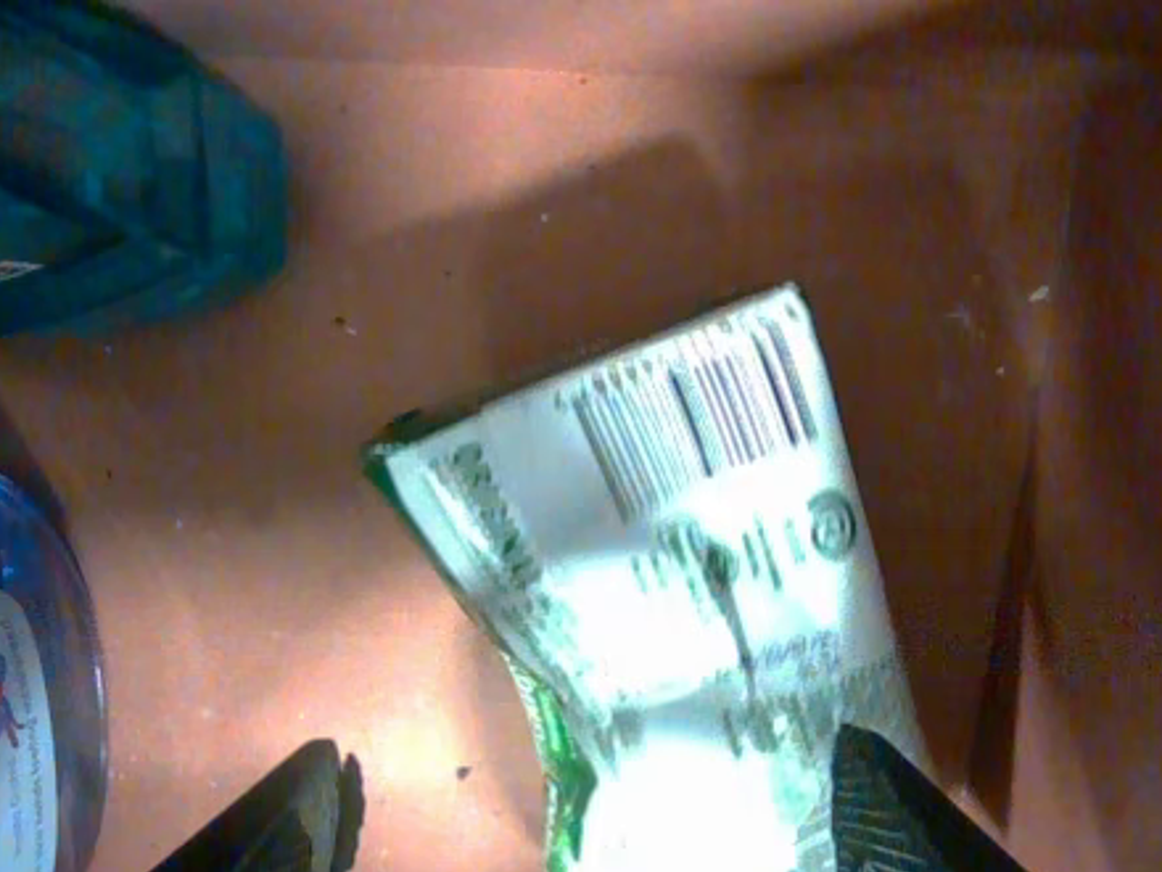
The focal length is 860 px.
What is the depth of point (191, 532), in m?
0.141
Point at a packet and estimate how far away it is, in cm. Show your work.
Position in the image: (682, 582)
Edge pixels: (531, 724), (880, 587)
Apparent span = √((880 − 531)² + (724 − 587)²) = 375 px
Real span ≈ 4.6 cm
Distance from the camera = focal length × real span ÷ apparent span = 860 × 4.6 ÷ 375 = 10.5 cm
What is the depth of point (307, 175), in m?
0.129
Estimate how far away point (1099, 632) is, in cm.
10.8
